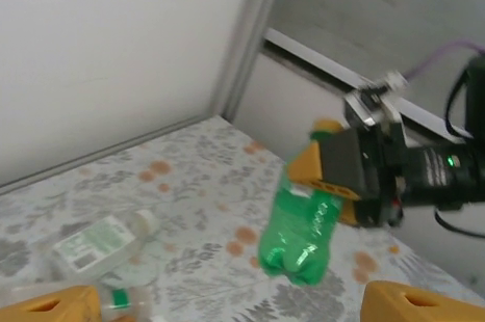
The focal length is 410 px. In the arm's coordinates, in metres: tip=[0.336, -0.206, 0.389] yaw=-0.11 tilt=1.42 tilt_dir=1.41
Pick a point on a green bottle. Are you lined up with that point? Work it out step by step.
Green bottle: pixel (295, 250)
Spot straight below the gripper: below the picture
Error right in the picture ≈ 0.106 m
Error up in the picture ≈ 0.183 m
Picture right, in the arm's axes = (cos(yaw), sin(yaw)) = (cos(-0.11), sin(-0.11)) = (0.994, -0.110)
Picture up, in the arm's axes = (-sin(yaw), cos(yaw)) = (0.110, 0.994)
Move = error right × picture right + error up × picture up = 0.106 × (0.994, -0.110) + 0.183 × (0.110, 0.994) = (0.125, 0.170) m
Goal = tip + move = (0.336, -0.206) + (0.125, 0.170) = (0.461, -0.036) m
Distance to move = √(0.125² + 0.170²) = 0.211 m
Lined up (within 0.02 m)? 0.211 ≥ 0.02, so no
